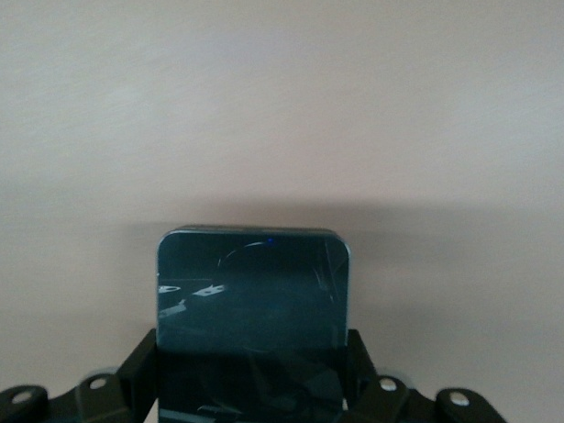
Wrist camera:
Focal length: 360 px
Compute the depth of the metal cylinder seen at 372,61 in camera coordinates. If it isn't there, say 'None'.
None

Find the distance between the phone seen at 252,290 and the camera. If it isn't there, say 'None'.
Around 0.136 meters.

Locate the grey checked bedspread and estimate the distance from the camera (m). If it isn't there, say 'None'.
None

